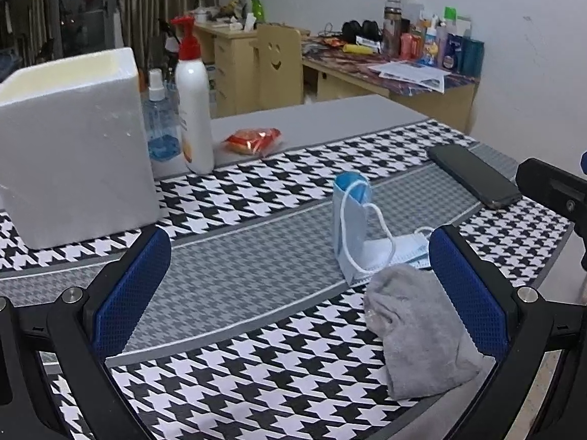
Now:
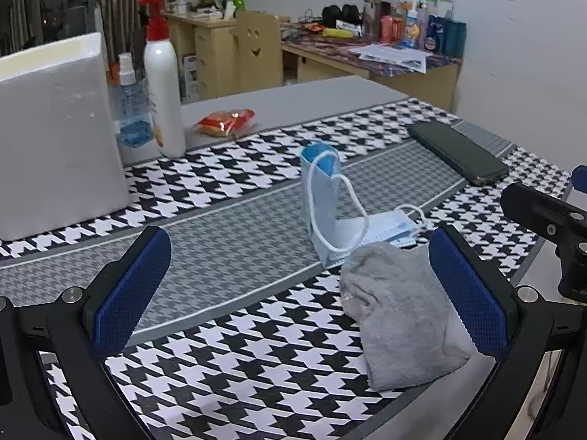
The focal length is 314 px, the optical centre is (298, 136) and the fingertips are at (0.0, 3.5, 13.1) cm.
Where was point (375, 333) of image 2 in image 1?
[397, 347]
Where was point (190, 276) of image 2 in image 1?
[222, 291]
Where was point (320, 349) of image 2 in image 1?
[345, 361]
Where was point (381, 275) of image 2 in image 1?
[404, 295]
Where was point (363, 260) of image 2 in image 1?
[388, 280]
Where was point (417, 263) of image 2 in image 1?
[436, 285]
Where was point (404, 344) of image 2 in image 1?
[422, 357]
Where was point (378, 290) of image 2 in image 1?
[400, 308]
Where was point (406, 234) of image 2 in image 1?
[425, 256]
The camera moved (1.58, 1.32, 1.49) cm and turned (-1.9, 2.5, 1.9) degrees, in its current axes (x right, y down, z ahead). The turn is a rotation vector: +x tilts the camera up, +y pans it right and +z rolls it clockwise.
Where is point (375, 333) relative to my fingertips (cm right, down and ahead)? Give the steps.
In image 1: (397, 347)
Lens distortion: too large to triangulate
Estimated depth ~ 15.8 cm
Right of the camera ~ 4.6 cm
Down from the camera ~ 11.8 cm
From the fingertips = (right, down, depth) - fingertips = (4.6, 11.8, 15.8) - (0.0, 3.5, 13.1) = (4.6, 8.3, 2.7) cm
Is that point where the fingertips would close? no
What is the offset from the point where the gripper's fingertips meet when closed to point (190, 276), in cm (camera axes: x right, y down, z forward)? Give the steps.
In image 1: (222, 291)
Lens distortion: too large to triangulate
Estimated depth ~ 22.1 cm
Right of the camera ~ -8.6 cm
Down from the camera ~ 11.1 cm
From the fingertips = (right, down, depth) - fingertips = (-8.6, 11.1, 22.1) - (0.0, 3.5, 13.1) = (-8.6, 7.6, 9.0) cm
Is that point where the fingertips would close? no
